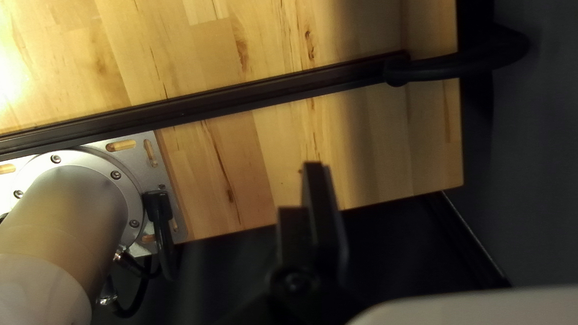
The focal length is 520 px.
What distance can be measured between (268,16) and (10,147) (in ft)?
0.870

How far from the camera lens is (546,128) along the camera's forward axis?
489mm

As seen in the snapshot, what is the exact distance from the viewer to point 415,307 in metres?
0.077

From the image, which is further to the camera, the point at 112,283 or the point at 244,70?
the point at 112,283

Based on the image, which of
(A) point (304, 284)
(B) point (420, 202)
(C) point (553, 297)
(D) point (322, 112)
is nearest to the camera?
(C) point (553, 297)

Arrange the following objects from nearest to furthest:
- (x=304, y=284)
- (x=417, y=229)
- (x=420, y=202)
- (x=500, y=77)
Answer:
(x=304, y=284), (x=500, y=77), (x=417, y=229), (x=420, y=202)

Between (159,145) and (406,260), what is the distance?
0.424 metres

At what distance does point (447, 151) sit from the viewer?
0.516 metres

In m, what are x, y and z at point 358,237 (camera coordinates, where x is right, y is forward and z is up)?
(0.107, 0.806, -0.117)

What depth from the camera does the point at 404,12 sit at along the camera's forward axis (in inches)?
17.91

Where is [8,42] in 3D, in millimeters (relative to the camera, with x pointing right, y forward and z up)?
(-240, 438, 103)

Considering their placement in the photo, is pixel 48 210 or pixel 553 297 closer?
pixel 553 297

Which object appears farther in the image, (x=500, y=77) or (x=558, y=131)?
(x=500, y=77)

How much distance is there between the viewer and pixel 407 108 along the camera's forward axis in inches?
19.41

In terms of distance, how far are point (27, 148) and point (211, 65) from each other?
0.188 m

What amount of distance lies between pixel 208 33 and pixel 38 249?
223 millimetres

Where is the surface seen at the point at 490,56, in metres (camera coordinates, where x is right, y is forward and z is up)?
(0.164, 0.440, 0.087)

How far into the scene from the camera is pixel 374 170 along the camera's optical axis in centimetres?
51.9

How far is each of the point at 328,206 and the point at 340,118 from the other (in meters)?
0.376

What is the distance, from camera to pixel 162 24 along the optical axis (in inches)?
17.44

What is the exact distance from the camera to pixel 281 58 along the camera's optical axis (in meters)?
0.463

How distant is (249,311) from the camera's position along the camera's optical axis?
0.103 metres

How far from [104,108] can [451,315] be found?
44.4 cm
